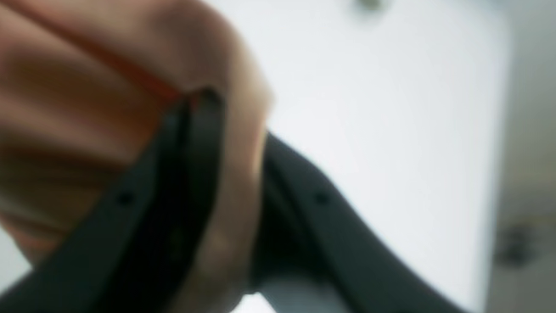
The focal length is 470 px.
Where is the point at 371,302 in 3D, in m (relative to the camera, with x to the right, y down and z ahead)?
(0.012, 0.019, 0.063)

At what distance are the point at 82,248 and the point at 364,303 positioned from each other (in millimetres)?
42

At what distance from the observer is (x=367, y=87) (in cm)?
52.2

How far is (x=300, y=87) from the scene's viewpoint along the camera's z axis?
47.4cm

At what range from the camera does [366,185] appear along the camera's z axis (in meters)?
0.505

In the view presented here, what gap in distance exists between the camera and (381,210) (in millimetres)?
512

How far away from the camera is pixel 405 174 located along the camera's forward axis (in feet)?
1.763

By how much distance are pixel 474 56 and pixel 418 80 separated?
0.367 ft

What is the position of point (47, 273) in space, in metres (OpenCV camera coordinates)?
(-0.033, 0.017, 0.064)

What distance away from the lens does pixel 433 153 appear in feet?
1.853

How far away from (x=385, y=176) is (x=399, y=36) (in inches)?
6.56

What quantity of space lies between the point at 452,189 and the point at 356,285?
0.545 meters

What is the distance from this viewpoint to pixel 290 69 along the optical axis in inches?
18.49

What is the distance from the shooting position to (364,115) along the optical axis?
514 millimetres

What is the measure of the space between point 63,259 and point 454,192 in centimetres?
56.3

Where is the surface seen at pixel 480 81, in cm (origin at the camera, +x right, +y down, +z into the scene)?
(25.5, -9.6, 62.5)

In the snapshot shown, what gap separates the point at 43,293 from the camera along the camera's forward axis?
0.197 feet
